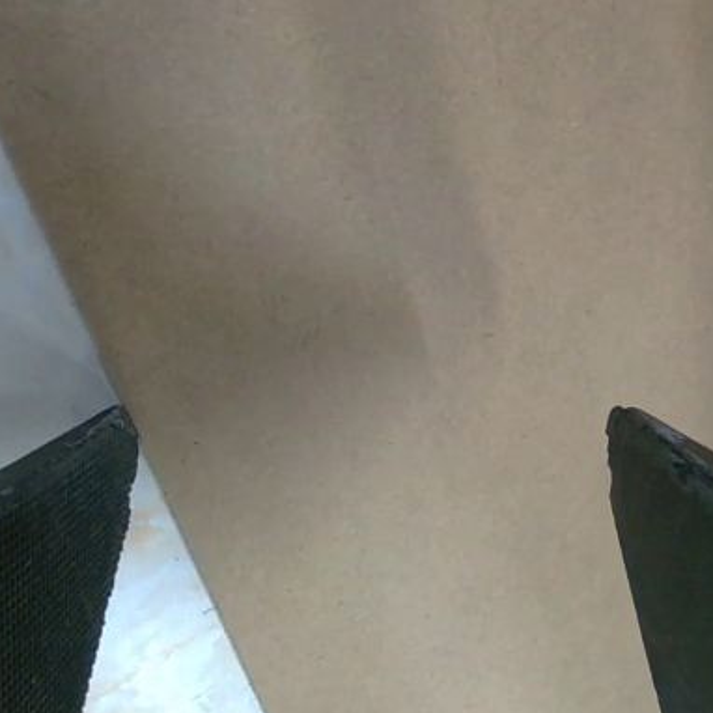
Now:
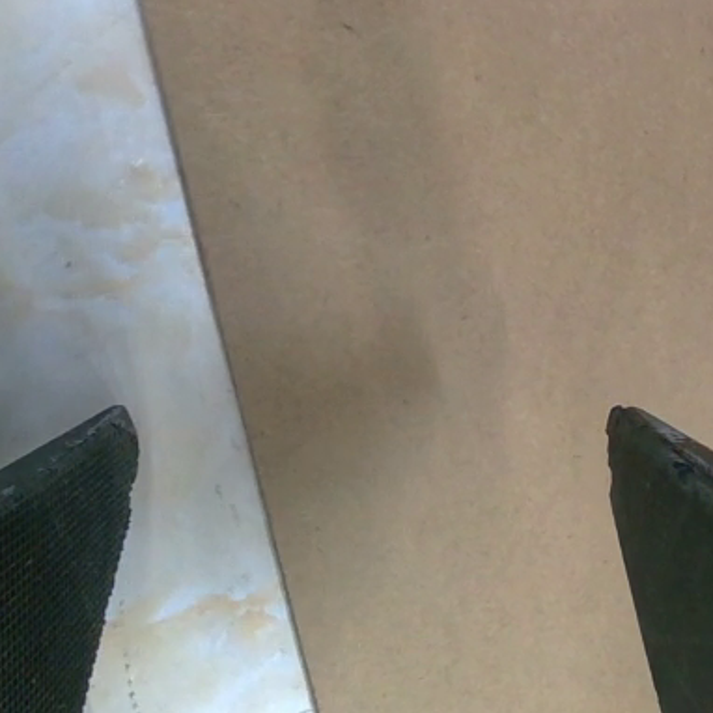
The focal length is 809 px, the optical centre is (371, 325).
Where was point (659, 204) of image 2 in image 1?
[581, 46]
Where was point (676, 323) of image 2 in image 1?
[600, 181]
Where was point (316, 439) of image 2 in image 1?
[187, 353]
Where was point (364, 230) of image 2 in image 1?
[218, 115]
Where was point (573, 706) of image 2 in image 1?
[491, 567]
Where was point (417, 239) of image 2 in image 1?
[284, 119]
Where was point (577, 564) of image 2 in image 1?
[491, 439]
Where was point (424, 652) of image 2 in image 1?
[331, 541]
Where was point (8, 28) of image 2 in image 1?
out of view
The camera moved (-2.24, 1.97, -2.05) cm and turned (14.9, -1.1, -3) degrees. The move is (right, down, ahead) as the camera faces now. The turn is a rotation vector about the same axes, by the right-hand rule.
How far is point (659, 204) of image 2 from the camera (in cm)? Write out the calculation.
Match in image 1: (581, 46)
Lens distortion: small
Without the rotation = (581, 46) rotated by (-14.9, 1.1, 3) degrees = (595, 277)
Shift in y = 277 - 204 = 73 px
Pixels from centre = 277 - 325 = -48 px
Depth = (focal length * move down - pixels from centre * move ahead) / shift = (809 * 1.97 - (-48) * (-2.05)) / 73 = (1593.73 - 98.4) / 73 = 1495.33 / 73 = 20.5 cm
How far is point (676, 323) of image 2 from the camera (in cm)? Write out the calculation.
Match in image 1: (600, 181)
Lens distortion: small
Without the rotation = (600, 181) rotated by (-14.9, 1.1, 3) degrees = (616, 405)
Shift in y = 405 - 323 = 82 px
Pixels from centre = 405 - 325 = 80 px
Depth = (focal length * move down - pixels from centre * move ahead) / shift = (809 * 1.97 - 80 * (-2.05)) / 82 = (1593.73 - (-164)) / 82 = 1757.73 / 82 = 21.4 cm
